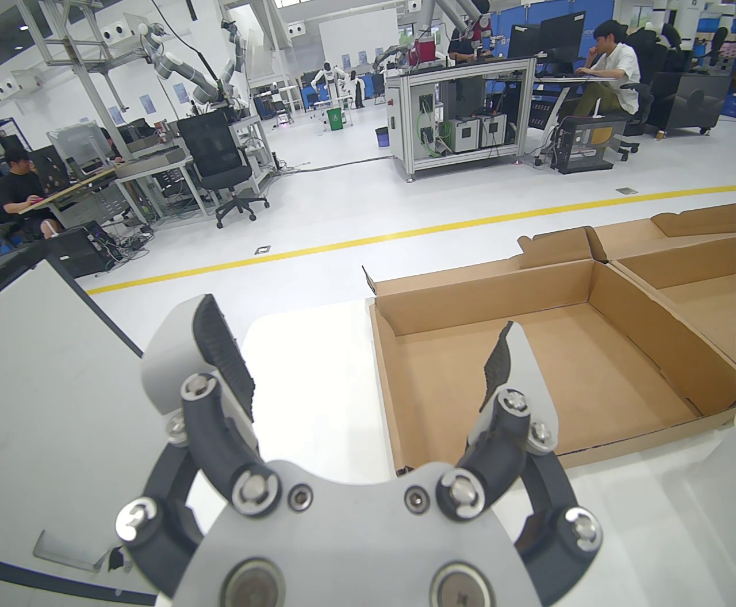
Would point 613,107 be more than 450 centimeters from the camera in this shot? no
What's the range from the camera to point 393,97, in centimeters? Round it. Its depth is about 278 centimeters.
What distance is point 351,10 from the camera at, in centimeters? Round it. Point 351,10 sits about 466 centimeters away.
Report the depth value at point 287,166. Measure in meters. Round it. That's 4.21 meters.
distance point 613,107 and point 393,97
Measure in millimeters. The distance is about 2171 millimeters.
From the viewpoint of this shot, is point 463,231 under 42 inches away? no
